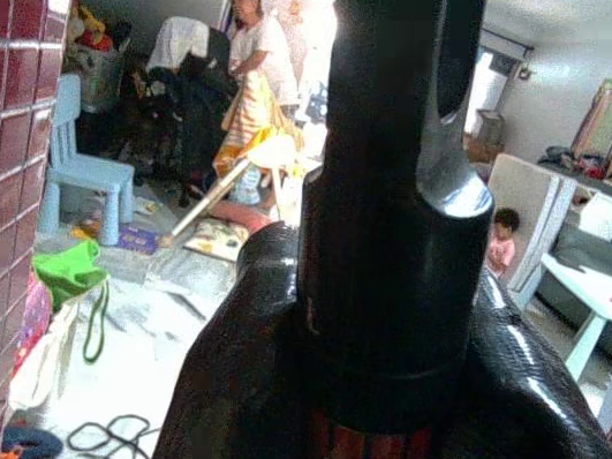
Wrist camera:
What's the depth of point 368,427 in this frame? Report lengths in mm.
62 mm.

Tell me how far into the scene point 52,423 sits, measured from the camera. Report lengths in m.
1.124 m.

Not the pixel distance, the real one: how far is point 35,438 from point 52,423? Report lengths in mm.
79 mm.

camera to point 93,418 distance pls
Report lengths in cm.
117.8 cm.

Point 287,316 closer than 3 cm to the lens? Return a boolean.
False

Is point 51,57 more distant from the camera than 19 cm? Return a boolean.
True

